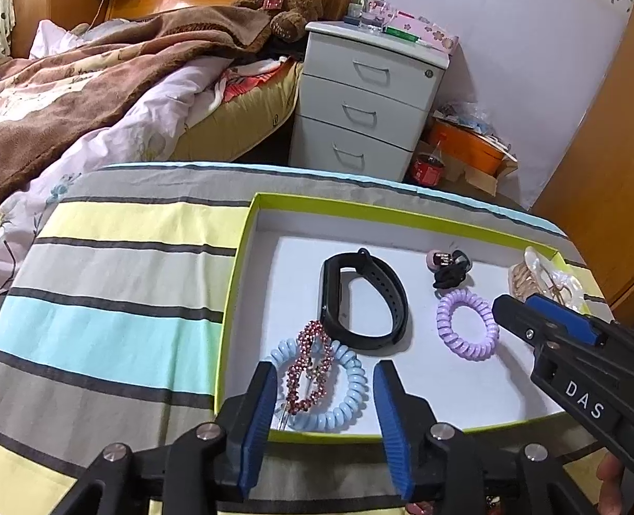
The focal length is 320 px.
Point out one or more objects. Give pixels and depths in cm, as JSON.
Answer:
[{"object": "red beaded clip", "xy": [309, 364], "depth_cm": 15.1}, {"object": "striped cloth", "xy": [118, 293], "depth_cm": 17.8}]

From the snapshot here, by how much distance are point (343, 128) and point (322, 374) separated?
2.980 feet

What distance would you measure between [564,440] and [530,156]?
53.77 inches

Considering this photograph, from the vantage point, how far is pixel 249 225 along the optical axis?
19.7 cm

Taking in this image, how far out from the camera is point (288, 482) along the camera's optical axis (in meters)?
0.126

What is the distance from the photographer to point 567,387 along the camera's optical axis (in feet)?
0.292

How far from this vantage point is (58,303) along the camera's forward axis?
6.41 inches

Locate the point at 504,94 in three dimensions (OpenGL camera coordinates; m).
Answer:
(0.749, 0.684, -1.024)

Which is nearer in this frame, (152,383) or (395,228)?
(152,383)

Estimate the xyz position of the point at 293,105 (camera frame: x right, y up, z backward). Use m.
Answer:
(-0.074, 0.471, -0.918)

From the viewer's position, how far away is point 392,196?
0.975ft

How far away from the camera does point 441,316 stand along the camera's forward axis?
0.199 meters

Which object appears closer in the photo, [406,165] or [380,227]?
[380,227]

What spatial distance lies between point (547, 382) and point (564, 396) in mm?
11

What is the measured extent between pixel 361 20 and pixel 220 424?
1.144 meters

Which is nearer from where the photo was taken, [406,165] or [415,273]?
[415,273]

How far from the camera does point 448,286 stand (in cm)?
21.5

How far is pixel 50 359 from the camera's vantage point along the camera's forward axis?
0.448ft
